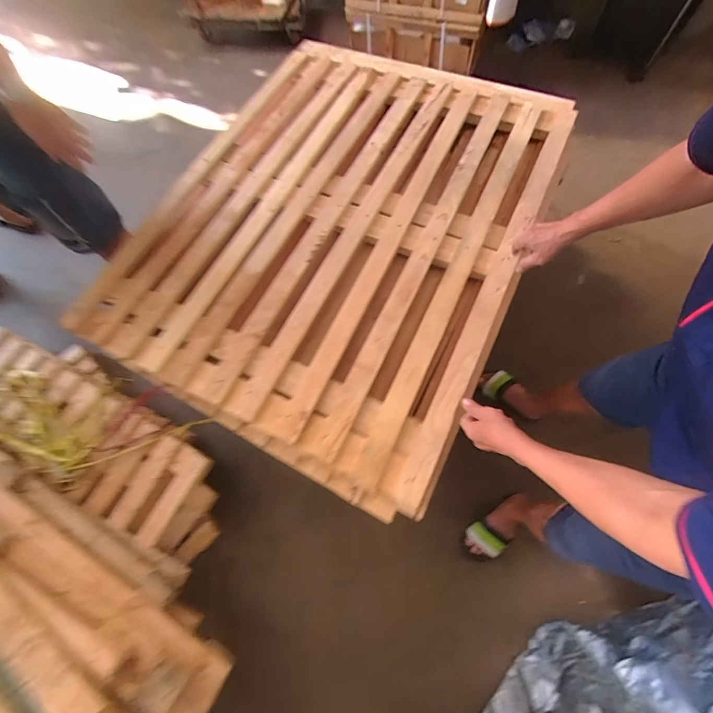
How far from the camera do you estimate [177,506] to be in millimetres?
1026

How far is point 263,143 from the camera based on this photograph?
1055mm

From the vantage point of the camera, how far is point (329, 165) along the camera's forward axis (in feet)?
3.330

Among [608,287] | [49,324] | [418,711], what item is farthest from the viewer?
[49,324]

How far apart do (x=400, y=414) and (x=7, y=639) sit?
935 millimetres

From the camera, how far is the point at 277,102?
111.0 cm

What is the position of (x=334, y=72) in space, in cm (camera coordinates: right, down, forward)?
(-7.2, -96.7, 117.0)

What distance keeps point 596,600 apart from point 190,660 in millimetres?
1108

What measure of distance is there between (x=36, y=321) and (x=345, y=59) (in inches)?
68.24

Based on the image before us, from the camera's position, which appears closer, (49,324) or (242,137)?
(242,137)

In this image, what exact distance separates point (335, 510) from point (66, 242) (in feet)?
3.933

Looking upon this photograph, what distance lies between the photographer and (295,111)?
3.822ft

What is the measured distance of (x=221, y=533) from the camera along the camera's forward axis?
1.177 m

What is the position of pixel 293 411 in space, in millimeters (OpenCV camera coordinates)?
(-130, 112, 739)

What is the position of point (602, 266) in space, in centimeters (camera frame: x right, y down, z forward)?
(102.5, -37.8, 144.8)

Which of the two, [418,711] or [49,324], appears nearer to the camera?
[418,711]

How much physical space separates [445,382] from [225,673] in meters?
0.790

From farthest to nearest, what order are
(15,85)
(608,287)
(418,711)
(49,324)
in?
(49,324) → (608,287) → (418,711) → (15,85)

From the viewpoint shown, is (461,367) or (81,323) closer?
(461,367)

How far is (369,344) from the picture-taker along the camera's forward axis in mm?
771

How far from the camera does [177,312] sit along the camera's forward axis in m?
0.876

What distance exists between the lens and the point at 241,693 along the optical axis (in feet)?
3.314

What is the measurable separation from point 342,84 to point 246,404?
1106mm
